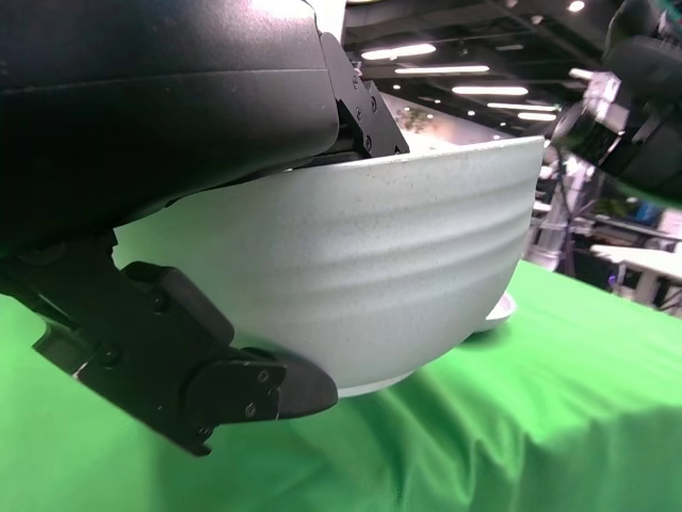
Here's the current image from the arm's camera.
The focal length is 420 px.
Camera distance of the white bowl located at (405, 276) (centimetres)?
10.0 centimetres
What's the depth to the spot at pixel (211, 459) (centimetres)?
19.3 centimetres
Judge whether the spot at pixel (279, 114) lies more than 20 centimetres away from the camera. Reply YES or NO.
NO
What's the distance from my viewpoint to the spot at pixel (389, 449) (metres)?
0.224 metres
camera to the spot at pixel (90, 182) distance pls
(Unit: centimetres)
5.0 centimetres
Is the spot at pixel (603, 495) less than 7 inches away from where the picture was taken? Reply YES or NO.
NO
